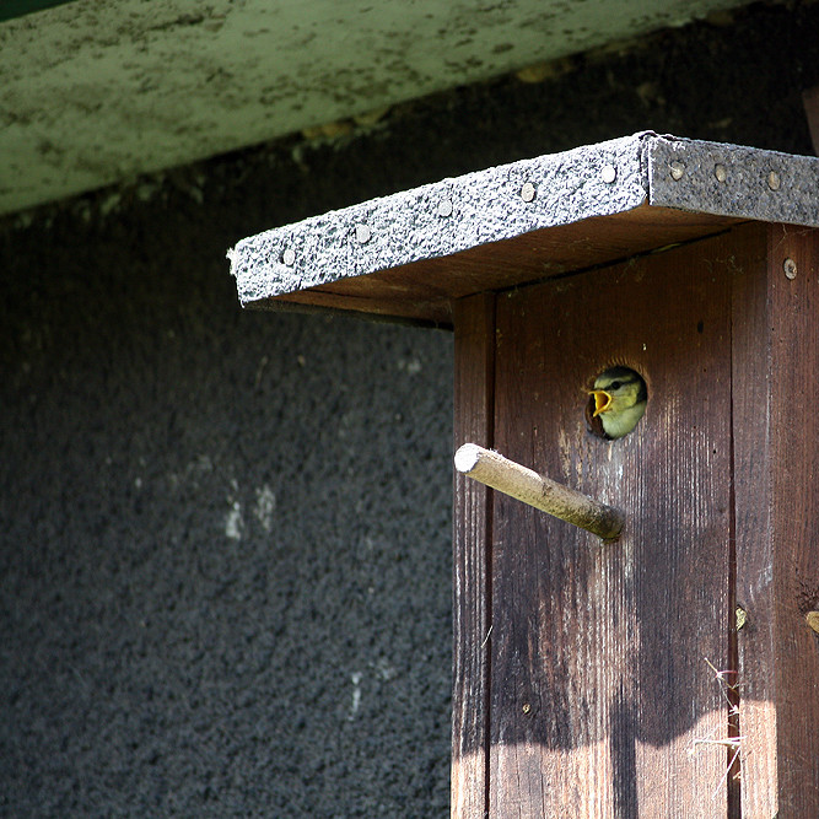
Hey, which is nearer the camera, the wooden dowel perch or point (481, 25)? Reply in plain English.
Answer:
The wooden dowel perch, I think.
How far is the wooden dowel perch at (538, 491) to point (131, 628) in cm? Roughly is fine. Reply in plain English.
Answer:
54 cm
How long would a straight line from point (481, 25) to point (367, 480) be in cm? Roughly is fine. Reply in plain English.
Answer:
Somewhere around 28 cm.
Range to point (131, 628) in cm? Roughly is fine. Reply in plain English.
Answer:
Close to 144 cm.
